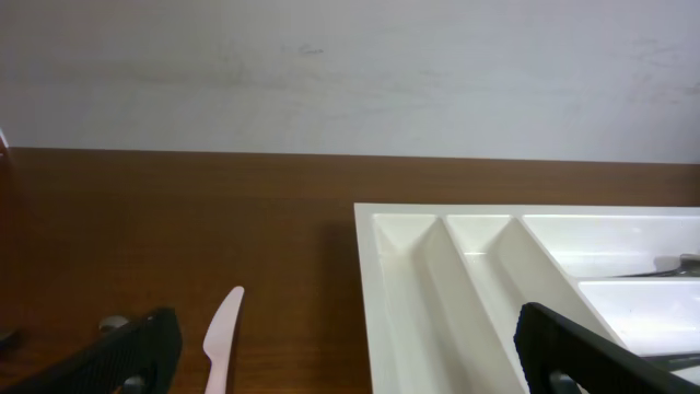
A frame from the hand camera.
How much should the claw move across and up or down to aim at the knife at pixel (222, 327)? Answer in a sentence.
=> You'd go 4.1 inches left and 5.9 inches down.
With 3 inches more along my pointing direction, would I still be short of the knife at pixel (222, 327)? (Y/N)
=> Y.
